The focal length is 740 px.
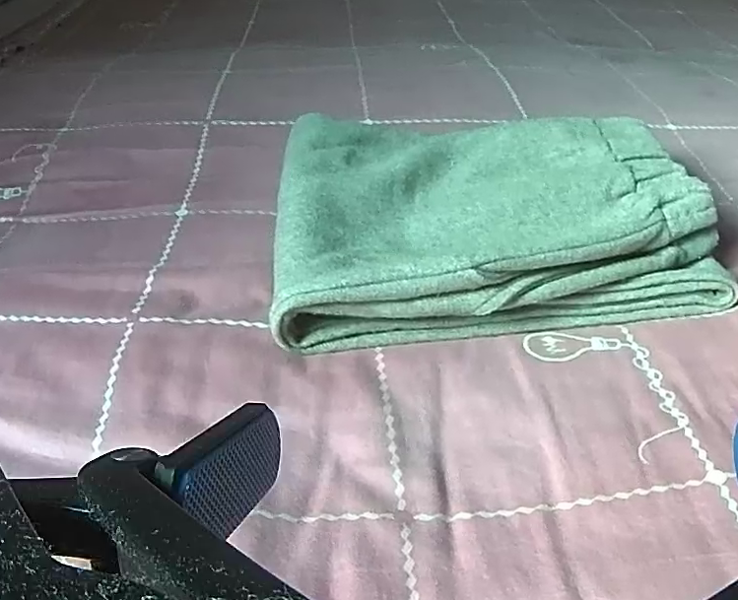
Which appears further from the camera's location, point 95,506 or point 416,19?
point 416,19

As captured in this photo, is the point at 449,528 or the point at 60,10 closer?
the point at 449,528

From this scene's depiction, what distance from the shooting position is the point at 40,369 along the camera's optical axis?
1.453 ft

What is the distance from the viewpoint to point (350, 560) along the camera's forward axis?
33.1 cm

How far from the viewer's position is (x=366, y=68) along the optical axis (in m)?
0.916

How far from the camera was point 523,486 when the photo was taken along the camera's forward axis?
0.367m

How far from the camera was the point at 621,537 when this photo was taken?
1.096 ft

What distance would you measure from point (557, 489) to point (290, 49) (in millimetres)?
797

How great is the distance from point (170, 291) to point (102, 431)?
0.457ft

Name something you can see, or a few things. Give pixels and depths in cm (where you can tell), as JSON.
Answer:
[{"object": "bedsheet", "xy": [18, 393], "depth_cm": 42.3}, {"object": "pants", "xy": [491, 226]}]

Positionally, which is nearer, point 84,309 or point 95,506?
point 95,506

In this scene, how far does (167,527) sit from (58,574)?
18 millimetres

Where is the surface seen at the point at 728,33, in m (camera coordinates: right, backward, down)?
(0.648, -1.170, -0.487)

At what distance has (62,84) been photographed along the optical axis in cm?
88.3

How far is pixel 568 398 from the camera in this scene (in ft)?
1.375

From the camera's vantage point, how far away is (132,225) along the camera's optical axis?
1.948 ft

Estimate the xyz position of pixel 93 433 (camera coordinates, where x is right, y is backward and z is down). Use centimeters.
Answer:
(-16.1, -40.0, 7.8)

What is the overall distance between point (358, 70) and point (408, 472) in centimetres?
66.0
